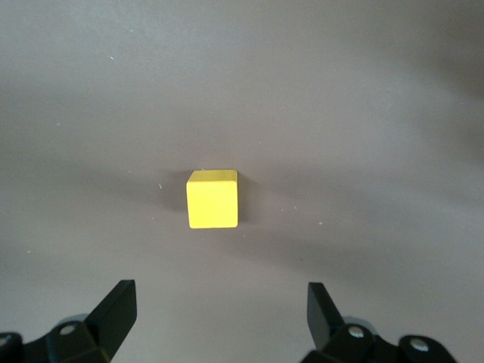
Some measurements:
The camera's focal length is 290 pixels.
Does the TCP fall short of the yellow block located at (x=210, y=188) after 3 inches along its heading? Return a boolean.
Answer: True
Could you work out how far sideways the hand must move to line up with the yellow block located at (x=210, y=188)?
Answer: Approximately 2.0 centimetres to the left.
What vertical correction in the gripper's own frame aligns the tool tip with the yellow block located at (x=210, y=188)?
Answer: It's 3.9 centimetres up.
